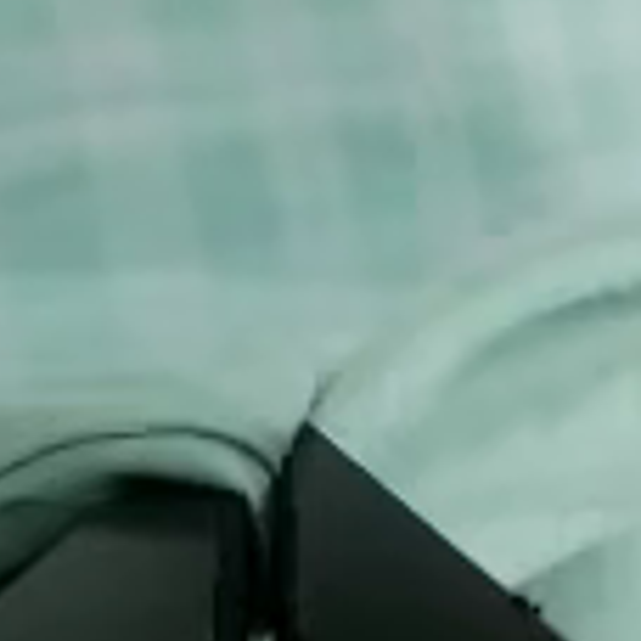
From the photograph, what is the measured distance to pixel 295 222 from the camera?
1.641 feet

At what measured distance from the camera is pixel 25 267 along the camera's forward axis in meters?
0.422

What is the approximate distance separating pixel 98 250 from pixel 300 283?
89 millimetres

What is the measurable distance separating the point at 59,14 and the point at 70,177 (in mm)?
54

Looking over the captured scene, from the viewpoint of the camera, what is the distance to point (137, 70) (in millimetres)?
456

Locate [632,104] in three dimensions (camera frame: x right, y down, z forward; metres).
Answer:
(0.151, -0.105, 0.652)

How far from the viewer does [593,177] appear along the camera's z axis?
625mm

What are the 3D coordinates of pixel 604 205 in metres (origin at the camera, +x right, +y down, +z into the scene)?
(0.132, -0.054, 0.631)

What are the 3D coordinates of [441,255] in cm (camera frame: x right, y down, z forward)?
(4.9, -2.6, 55.2)

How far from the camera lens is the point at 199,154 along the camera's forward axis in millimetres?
472

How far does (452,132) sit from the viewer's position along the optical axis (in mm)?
562

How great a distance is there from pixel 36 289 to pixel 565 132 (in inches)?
11.25

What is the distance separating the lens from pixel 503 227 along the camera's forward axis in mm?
580

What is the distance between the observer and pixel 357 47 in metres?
0.528

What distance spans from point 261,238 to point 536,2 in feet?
0.670

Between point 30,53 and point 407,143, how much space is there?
0.174 metres

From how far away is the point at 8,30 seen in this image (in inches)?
16.63

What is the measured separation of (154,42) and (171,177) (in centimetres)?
4.7
